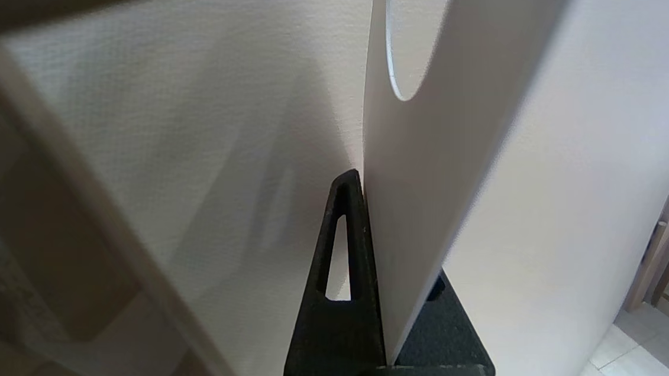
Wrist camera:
What is the depth value of the point at [658, 325]? [inches] Leave out the unit.
=> 38.3
Tell me the distance from the camera to the point at [663, 339]. [inches] Leave out the unit.
=> 37.7
Find the distance between the point at [519, 302] and the camera. [inches] Leave out the unit.
=> 18.0
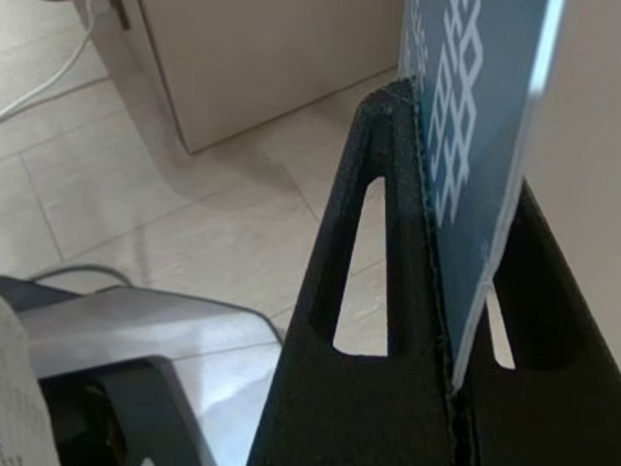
What is the depth value of the point at [151, 265]? [inches] Leave out the unit.
=> 41.3
Tell me the distance from the camera to the point at [336, 46]. [inches] Leave out the unit.
=> 42.8
Find the distance between the point at [165, 45] and the camera. [inches] Leave out the unit.
=> 37.4
